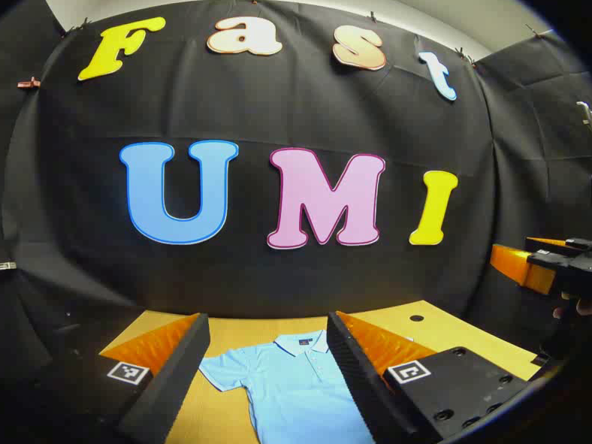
| depth of the wooden bench located at <449, 331> | 0.602 meters. |
| depth to pixel <374, 255> | 0.731 meters. |
| point-to-point distance pixel <455, 285>–the wooden bench located at <449, 331> | 0.276 meters. |
| depth order pixel <455, 285> vs pixel <108, 288> - farther | Pixel <455, 285>. |
